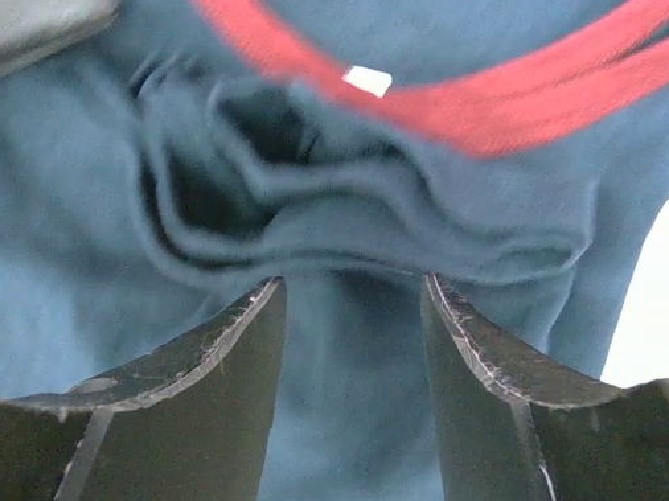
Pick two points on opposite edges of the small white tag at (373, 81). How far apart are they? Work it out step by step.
Actual size ~ 1.6 cm
Opposite edges: (349, 70), (388, 88)
Apparent size = sqrt((388 - 349)**2 + (88 - 70)**2) = 43 px
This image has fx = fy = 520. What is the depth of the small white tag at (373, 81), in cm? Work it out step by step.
Depth = focal length * actual size / apparent size = 520 * 1.6 / 43 = 19.3 cm
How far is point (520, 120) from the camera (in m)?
0.167
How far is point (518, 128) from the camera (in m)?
0.168
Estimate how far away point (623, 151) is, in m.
0.168
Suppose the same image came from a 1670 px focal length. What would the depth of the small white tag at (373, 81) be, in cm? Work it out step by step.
Depth = focal length * actual size / apparent size = 1670 * 1.6 / 43 = 62.1 cm
